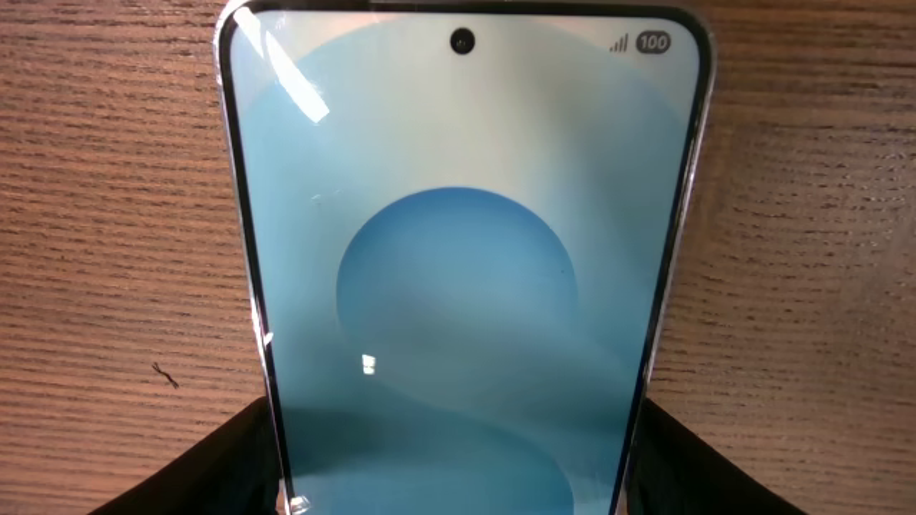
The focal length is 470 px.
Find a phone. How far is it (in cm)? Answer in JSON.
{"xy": [465, 135], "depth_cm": 6.7}
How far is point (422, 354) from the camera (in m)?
0.080
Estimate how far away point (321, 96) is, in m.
0.065
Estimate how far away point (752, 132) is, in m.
0.076
